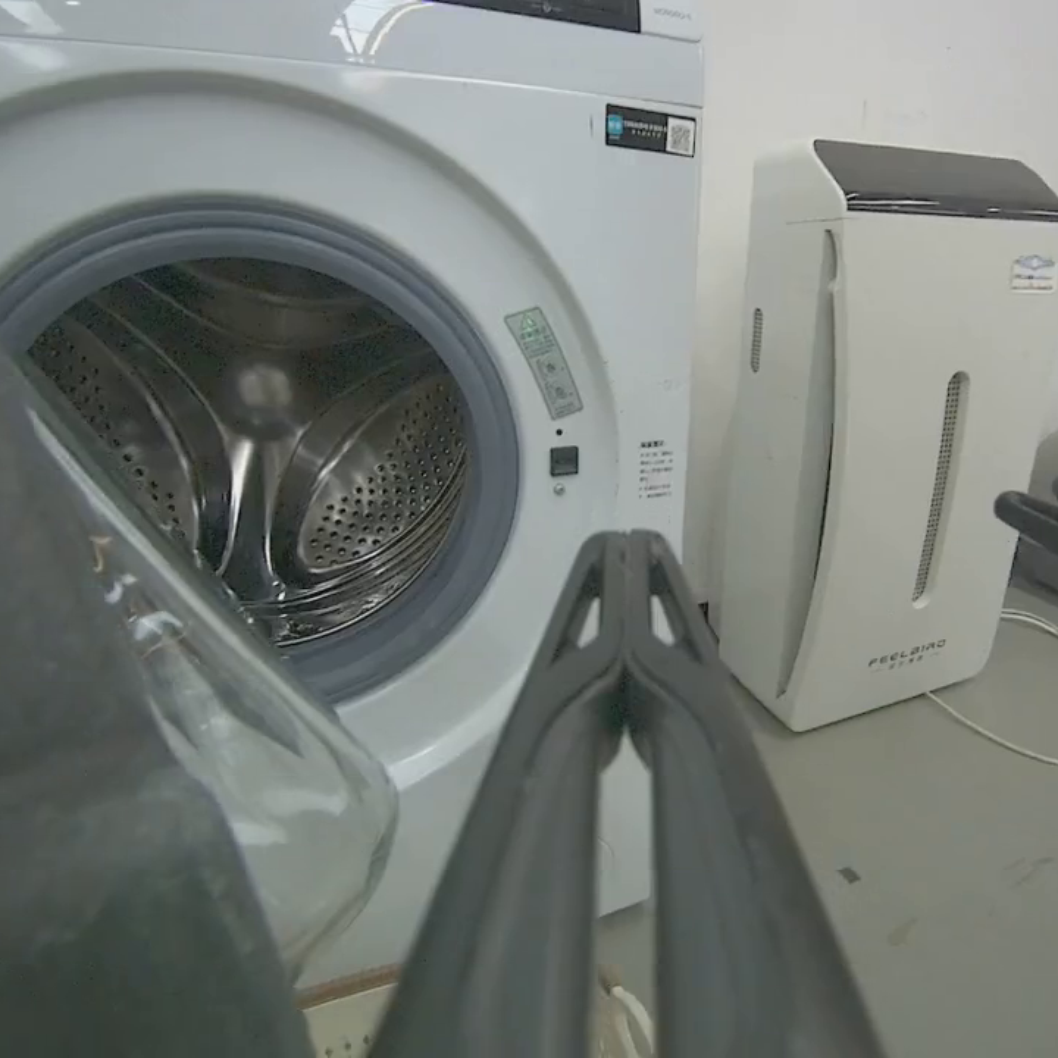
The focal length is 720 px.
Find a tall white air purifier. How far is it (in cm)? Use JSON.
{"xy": [882, 443], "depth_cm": 85.6}
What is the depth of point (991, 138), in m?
1.11
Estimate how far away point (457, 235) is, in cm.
45.0
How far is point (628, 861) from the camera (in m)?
0.67
